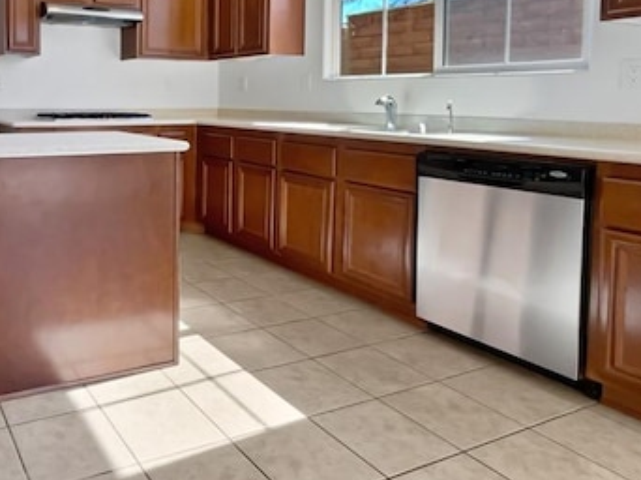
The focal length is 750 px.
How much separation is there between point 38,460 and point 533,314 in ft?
6.02

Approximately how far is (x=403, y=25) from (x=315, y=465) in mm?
3079

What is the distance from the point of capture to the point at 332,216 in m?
4.06

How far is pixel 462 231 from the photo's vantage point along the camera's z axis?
3175 mm

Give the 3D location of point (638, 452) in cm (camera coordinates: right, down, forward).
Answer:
(95, 64, 235)

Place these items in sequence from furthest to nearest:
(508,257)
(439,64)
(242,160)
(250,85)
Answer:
(250,85) > (242,160) > (439,64) > (508,257)

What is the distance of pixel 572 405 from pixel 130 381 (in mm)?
1576

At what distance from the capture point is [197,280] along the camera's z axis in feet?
14.1

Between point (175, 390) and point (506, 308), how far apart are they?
1.32 m

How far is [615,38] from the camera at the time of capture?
3.18 metres

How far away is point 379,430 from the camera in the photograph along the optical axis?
240 cm

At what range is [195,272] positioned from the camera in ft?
14.7

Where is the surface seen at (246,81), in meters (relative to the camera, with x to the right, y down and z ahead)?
(-0.60, -1.26, 5.96)

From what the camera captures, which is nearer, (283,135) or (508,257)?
(508,257)

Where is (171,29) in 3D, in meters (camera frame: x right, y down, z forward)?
(-1.17, -1.65, 5.80)

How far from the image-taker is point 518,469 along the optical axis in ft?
7.19

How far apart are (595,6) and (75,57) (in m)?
3.81

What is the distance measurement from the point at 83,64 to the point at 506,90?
3.39m

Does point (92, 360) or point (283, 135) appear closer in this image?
point (92, 360)

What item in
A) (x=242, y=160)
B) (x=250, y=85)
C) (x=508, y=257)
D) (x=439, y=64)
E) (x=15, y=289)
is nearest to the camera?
(x=15, y=289)

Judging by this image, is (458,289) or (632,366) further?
(458,289)

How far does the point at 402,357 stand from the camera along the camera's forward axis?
3.12 m

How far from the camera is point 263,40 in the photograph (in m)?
5.18
